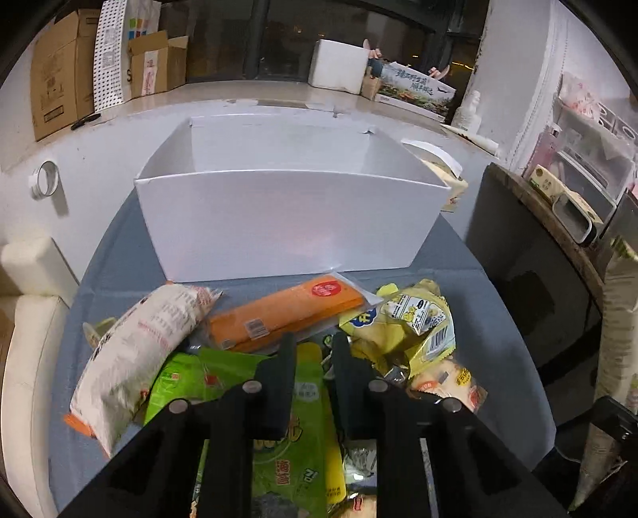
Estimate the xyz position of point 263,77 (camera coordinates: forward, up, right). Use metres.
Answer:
(0.679, 0.740, -0.191)

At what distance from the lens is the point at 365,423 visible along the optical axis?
6.5 centimetres

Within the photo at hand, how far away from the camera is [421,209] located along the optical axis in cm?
22.0

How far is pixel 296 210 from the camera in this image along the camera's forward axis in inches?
7.60

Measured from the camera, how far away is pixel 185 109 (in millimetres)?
311

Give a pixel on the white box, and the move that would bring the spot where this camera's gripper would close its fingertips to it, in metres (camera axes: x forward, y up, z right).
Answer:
[287, 223], offset (0.071, 0.078, -0.022)

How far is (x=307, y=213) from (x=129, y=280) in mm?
204

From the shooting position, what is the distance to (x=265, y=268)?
0.783ft

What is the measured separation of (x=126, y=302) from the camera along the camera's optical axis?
0.20 m

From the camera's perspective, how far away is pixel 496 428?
0.17 m

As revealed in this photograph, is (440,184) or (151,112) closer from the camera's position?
(440,184)

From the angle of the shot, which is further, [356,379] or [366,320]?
[366,320]

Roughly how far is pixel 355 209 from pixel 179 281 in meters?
0.18

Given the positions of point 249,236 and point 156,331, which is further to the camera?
point 249,236

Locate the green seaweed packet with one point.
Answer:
(303, 434)

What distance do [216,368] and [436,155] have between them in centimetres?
43.4

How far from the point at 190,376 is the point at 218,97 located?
0.47m

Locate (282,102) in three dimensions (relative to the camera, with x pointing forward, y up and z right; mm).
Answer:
(353, 308, -57)

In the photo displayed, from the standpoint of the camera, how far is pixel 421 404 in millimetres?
69
